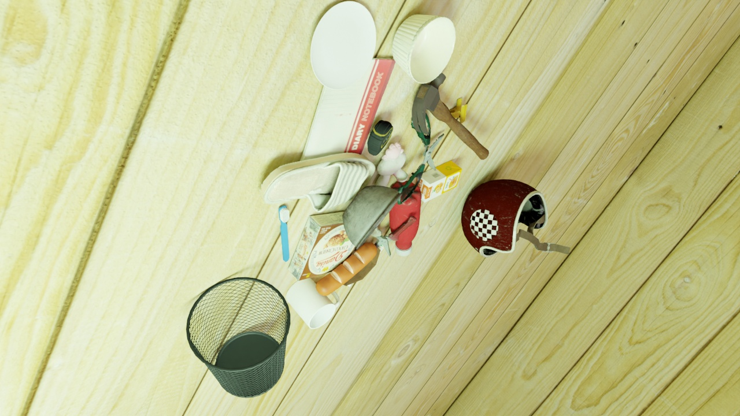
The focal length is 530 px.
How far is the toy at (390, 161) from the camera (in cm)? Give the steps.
Edges: (397, 142), (397, 181)
Real span across the line of sight ~ 8.2 cm
Span in the image = 181 - 142 = 39 px
Depth = focal length * real span / span in the image = 530 * 8.2 / 39 = 111.4 cm
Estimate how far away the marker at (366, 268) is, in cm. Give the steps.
Edges: (380, 250), (347, 285)
Real span across the line of sight ~ 12.0 cm
Span in the image = sqrt((380 - 347)**2 + (285 - 250)**2) = 48 px
Depth = focal length * real span / span in the image = 530 * 12.0 / 48 = 132.5 cm
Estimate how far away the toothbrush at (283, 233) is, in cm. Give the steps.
Edges: (283, 204), (283, 261)
Real span across the line of sight ~ 11.1 cm
Span in the image = 261 - 204 = 57 px
Depth = focal length * real span / span in the image = 530 * 11.1 / 57 = 103.2 cm
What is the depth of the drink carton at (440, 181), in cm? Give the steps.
Edges: (420, 190), (461, 168)
Real span across the line of sight ~ 11.4 cm
Span in the image = sqrt((461 - 420)**2 + (190 - 168)**2) = 47 px
Depth = focal length * real span / span in the image = 530 * 11.4 / 47 = 128.6 cm
